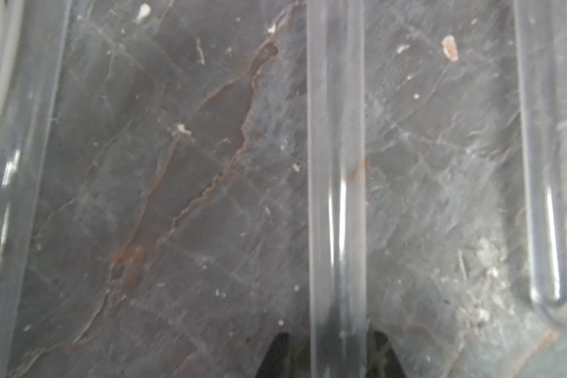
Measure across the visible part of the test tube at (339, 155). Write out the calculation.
Real span ≈ 1.5 cm
Endpoints: (308, 156), (365, 155)
Apparent span = √((365 - 308)² + (156 - 155)²) = 57 px
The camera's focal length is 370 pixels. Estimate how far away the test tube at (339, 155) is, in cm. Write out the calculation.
Depth = focal length · real span / apparent span = 370 · 1.5 / 57 = 9.7 cm
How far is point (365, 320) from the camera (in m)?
0.098
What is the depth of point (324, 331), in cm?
9.8
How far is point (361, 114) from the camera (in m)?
0.101
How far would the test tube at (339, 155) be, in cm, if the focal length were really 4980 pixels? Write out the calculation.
Depth = focal length · real span / apparent span = 4980 · 1.5 / 57 = 131.1 cm
